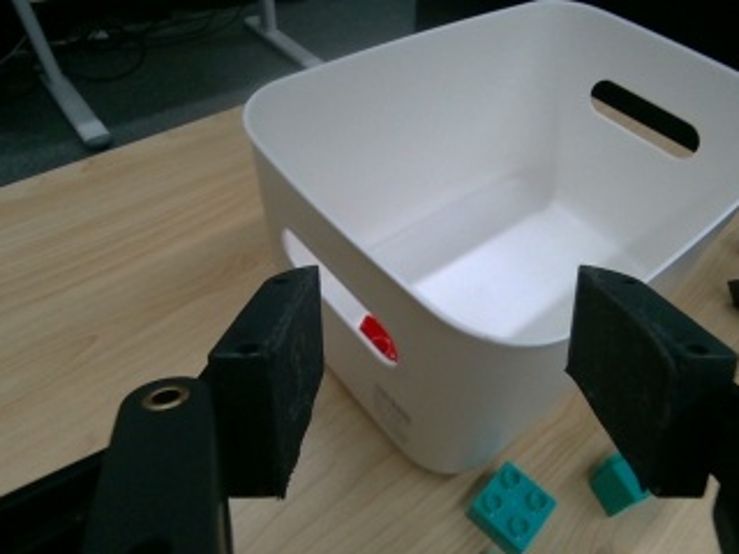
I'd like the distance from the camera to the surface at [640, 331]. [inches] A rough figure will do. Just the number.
3
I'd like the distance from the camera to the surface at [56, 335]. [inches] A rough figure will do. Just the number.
13
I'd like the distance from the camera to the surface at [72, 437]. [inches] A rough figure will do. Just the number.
11
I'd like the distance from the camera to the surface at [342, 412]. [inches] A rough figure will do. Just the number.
12
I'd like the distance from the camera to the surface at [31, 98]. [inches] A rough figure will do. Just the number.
63
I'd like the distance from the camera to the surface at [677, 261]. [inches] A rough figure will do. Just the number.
7
